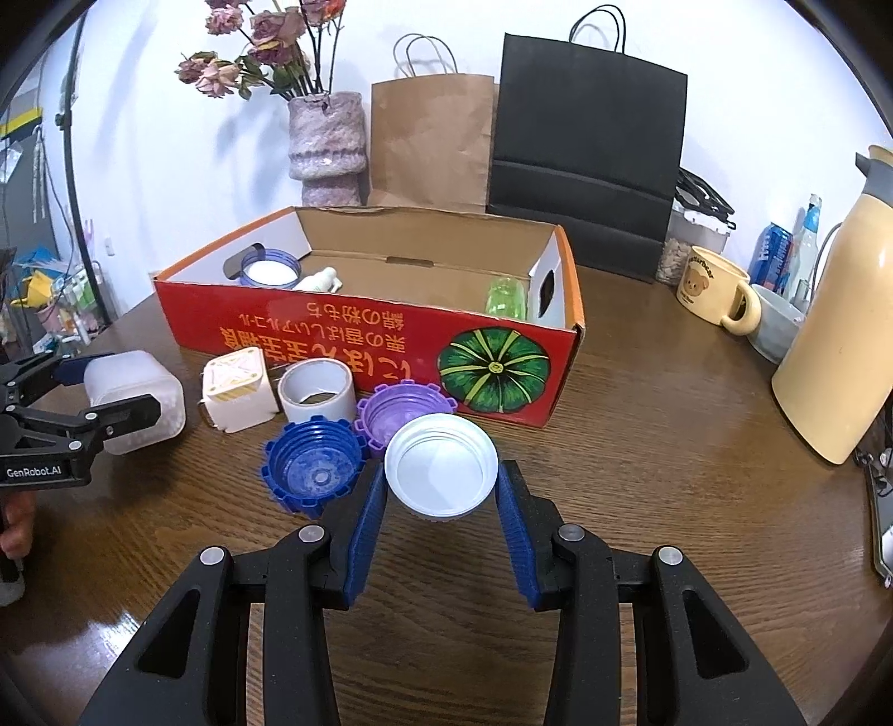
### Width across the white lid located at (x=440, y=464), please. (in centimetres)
3.9 centimetres

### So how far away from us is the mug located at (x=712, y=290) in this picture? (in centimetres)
31.5 centimetres

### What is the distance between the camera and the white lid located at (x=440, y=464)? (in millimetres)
117 millimetres

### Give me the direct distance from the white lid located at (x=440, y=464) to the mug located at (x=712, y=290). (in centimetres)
41.4 centimetres

